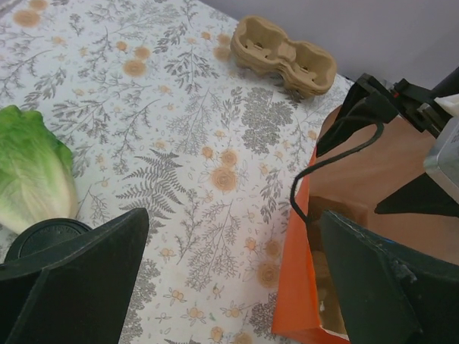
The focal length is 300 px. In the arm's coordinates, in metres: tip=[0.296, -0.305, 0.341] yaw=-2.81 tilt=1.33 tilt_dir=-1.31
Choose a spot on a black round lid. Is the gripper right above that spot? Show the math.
Black round lid: pixel (46, 234)
Where the gripper would land: (176, 285)
Gap right in the picture ≈ -0.146 m
Gap up in the picture ≈ 0.032 m
Picture right, in the arm's axes = (cos(yaw), sin(yaw)) = (cos(-2.81), sin(-2.81)) = (-0.946, -0.326)
Picture up, in the arm's axes = (-sin(yaw), cos(yaw)) = (0.326, -0.946)
Move = gap right × picture right + gap up × picture up = -0.146 × (-0.946, -0.326) + 0.032 × (0.326, -0.946) = (0.149, 0.017) m
Goal = tip + move = (0.296, -0.305) + (0.149, 0.017) = (0.445, -0.288) m
Length of the move = √(0.149² + 0.017²) = 0.150 m
Lined up (within 0.02 m)? 0.150 ≥ 0.02, so no
